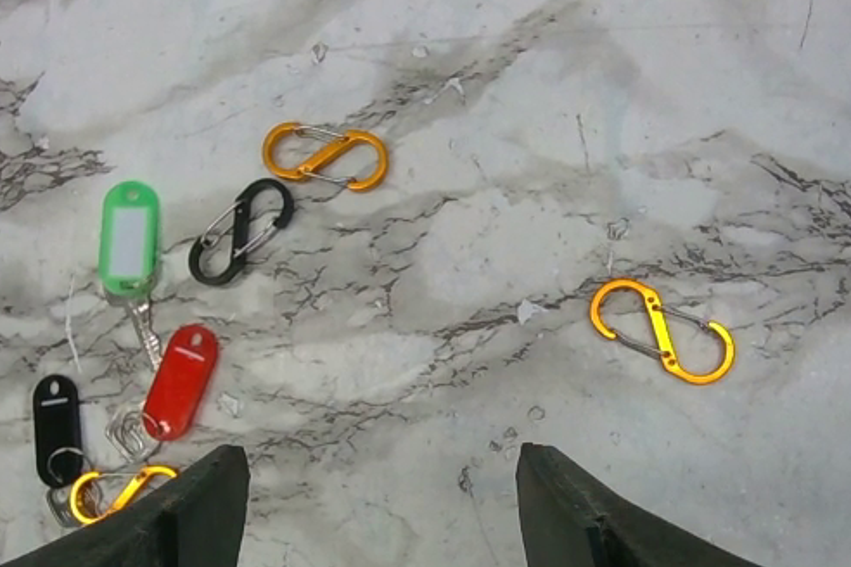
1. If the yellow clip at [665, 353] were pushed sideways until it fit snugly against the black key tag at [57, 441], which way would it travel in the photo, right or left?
left
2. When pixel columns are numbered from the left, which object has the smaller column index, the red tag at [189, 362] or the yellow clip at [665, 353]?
the red tag
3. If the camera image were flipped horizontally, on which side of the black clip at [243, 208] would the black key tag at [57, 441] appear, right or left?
right
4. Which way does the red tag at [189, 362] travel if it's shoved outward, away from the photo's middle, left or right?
left
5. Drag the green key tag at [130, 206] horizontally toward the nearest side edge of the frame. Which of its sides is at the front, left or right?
left
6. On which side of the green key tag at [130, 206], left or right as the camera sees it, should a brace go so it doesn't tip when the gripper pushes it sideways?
left
